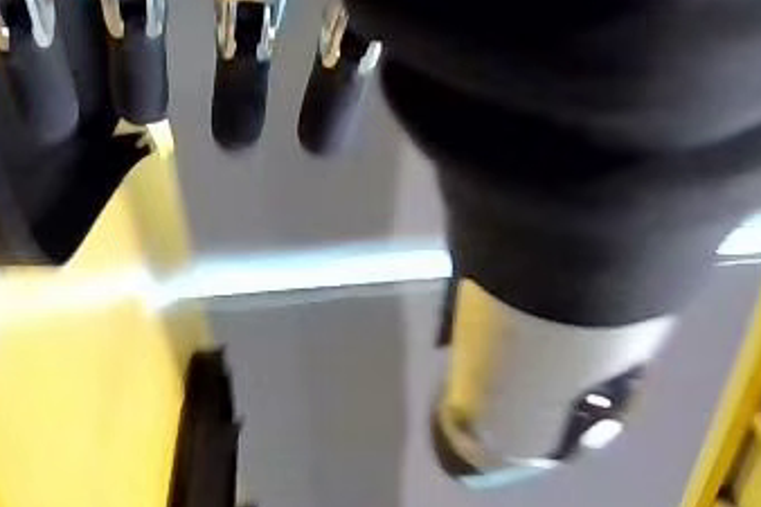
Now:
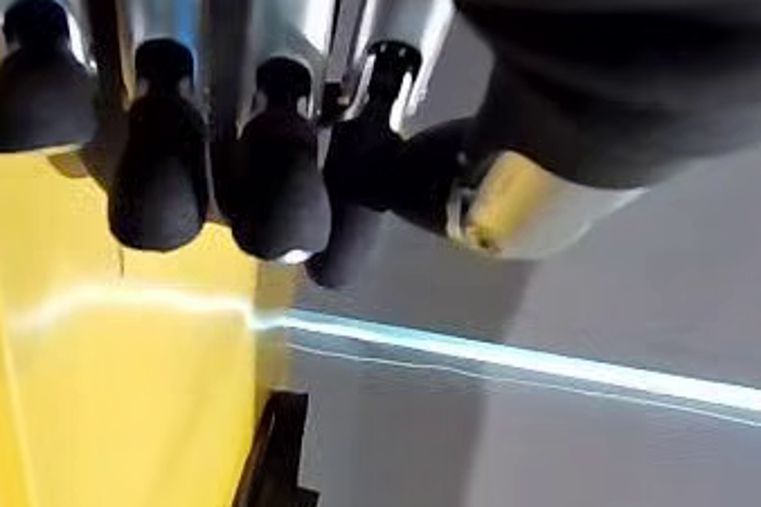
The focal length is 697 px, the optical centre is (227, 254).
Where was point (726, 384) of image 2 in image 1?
hidden
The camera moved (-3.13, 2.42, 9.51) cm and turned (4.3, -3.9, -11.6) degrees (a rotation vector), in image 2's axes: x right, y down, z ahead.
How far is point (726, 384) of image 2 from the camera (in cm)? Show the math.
In image 1: hidden, so can't triangulate
Depth ≈ 84.9 cm
